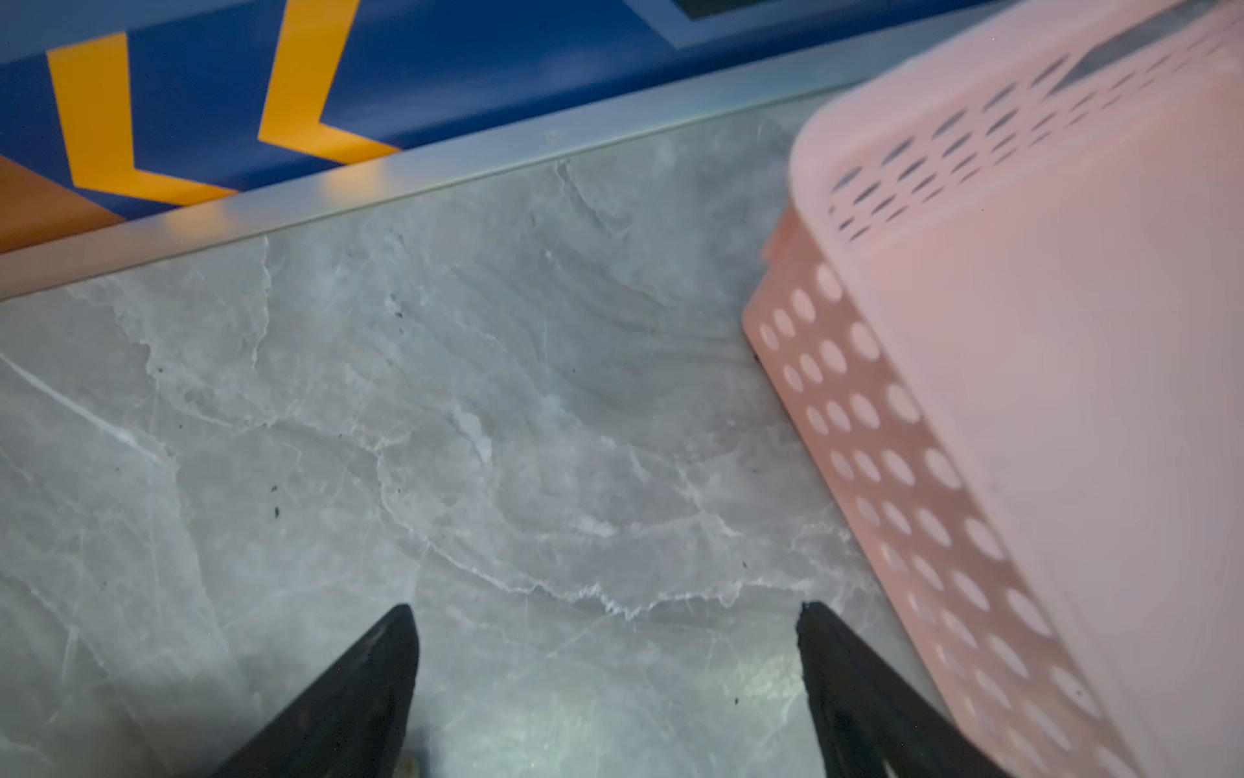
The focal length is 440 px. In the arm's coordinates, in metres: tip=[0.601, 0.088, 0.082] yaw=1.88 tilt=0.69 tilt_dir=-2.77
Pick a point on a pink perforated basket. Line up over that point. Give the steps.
Pink perforated basket: at (995, 314)
Going straight down, the gripper lands at: (619, 572)
Offset right in the picture ≈ 0.143 m
Offset up in the picture ≈ 0.090 m
Picture right, in the arm's axes = (cos(yaw), sin(yaw)) = (cos(1.88), sin(1.88)) = (-0.304, 0.953)
Picture up, in the arm's axes = (-sin(yaw), cos(yaw)) = (-0.953, -0.304)
Move = offset right · picture right + offset up · picture up = 0.143 · (-0.304, 0.953) + 0.090 · (-0.953, -0.304) = (-0.129, 0.109) m
New position = tip + move = (0.601, 0.088) + (-0.129, 0.109) = (0.472, 0.197) m
Distance to move = √((-0.129)² + 0.109²) = 0.169 m
Lined up already (within 0.02 m)? 0.169 ≥ 0.02, so no
